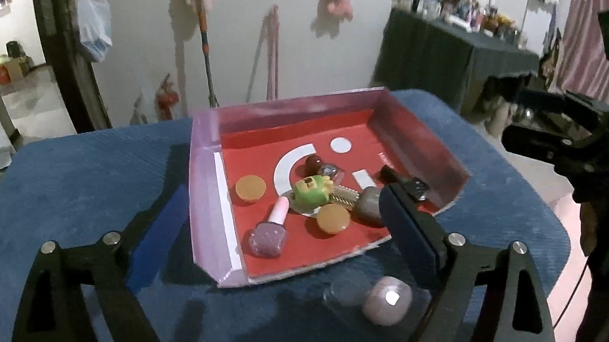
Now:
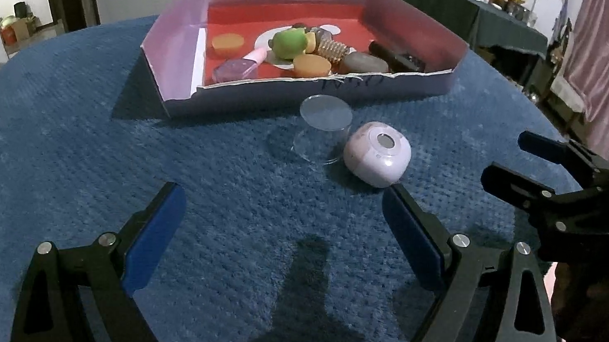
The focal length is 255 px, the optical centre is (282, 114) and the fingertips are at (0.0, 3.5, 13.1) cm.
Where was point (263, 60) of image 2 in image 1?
[287, 211]
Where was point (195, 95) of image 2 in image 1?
[246, 285]
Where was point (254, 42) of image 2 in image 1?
[273, 178]
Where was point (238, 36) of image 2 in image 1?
[259, 180]
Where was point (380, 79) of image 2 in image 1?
[392, 241]
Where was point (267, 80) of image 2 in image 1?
[303, 271]
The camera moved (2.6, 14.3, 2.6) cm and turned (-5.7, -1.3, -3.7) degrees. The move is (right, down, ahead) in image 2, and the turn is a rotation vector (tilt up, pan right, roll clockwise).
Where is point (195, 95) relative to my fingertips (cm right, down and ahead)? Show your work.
Match in image 1: (246, 285)
Lens distortion: too large to triangulate
Estimated depth ≈ 17.6 cm
Right of the camera ≈ -6.2 cm
Down from the camera ≈ -1.4 cm
From the fingertips = (right, down, depth) - fingertips = (-6.2, -1.4, 17.6) - (0.0, 3.5, 13.1) = (-6.2, -4.9, 4.5) cm
Between the fingers? no
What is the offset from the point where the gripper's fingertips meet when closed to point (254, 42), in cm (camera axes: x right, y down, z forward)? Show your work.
Match in image 1: (273, 178)
Lens distortion: small
With the camera's turn undone = (273, 178) rotated by (5.7, 1.3, 3.7) degrees = (276, 151)
Shift in y = 151 - 42 = 109 px
Pixels from centre = 151 - 114 = 37 px
Depth = (focal length × move down - pixels from centre × move ahead) / shift = (255 × 14.3 - 37 × 2.6) / 109 = (3646.5 - 96.2) / 109 = 3550.3 / 109 = 32.6 cm
Right of the camera ≈ -3.6 cm
Down from the camera ≈ -9.5 cm
From the fingertips = (right, down, depth) - fingertips = (-3.6, -9.5, 32.6) - (0.0, 3.5, 13.1) = (-3.6, -13.0, 19.5) cm
Between the fingers? no
